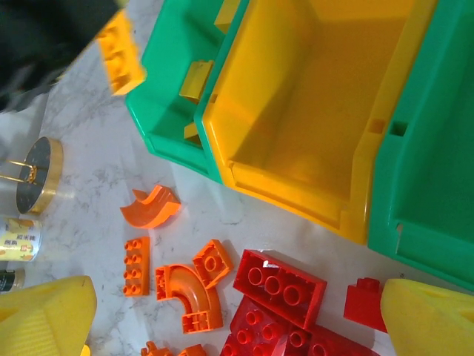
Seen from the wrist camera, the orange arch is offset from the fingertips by 9.8 cm to the left.
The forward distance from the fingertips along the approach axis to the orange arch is 21.4 cm.
